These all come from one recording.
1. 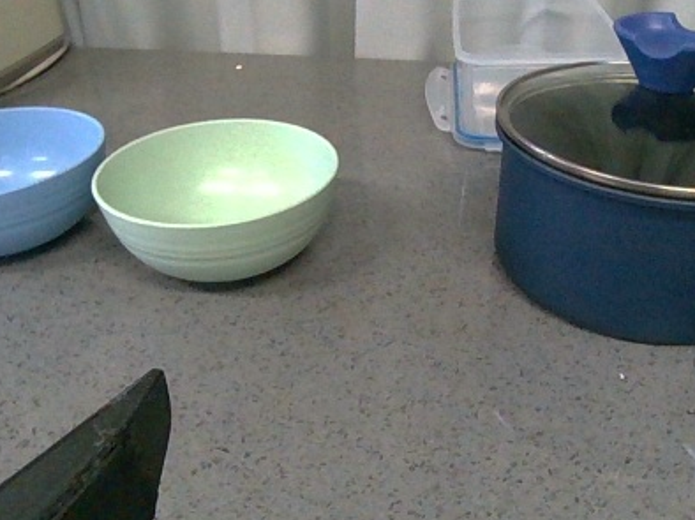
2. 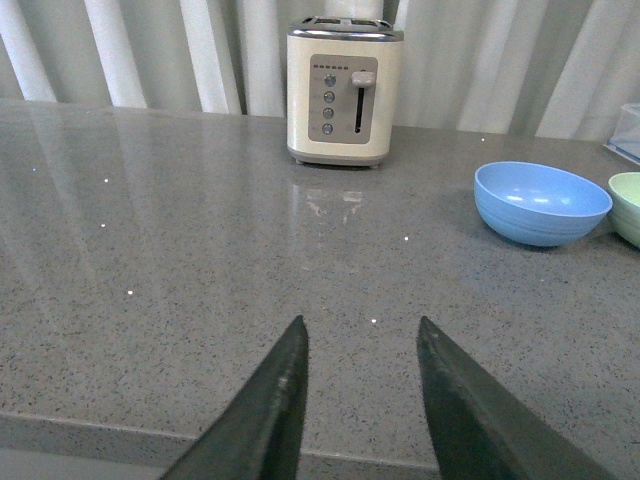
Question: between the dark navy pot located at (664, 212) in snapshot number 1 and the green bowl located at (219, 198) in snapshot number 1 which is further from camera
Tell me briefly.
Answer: The green bowl lies farther out.

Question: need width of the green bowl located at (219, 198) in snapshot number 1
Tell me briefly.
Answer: Something like 12.3 cm.

